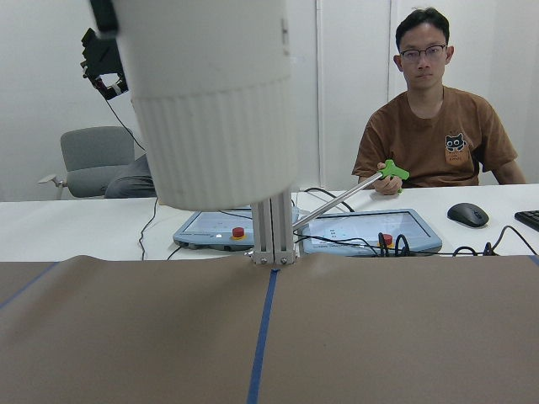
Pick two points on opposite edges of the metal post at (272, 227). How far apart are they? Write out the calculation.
True span ≈ 5.8 cm
Opposite edges: (254, 230), (291, 226)
Apparent span = √((291 − 254)² + (230 − 226)²) = 37 px
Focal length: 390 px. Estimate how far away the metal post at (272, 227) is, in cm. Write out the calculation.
Depth = focal length × true span / apparent span = 390 × 5.8 / 37 = 61.1 cm
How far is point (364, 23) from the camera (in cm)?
226.4
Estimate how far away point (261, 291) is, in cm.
56.2
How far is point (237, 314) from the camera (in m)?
0.513
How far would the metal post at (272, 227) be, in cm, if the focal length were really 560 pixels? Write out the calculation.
Depth = focal length × true span / apparent span = 560 × 5.8 / 37 = 87.8 cm
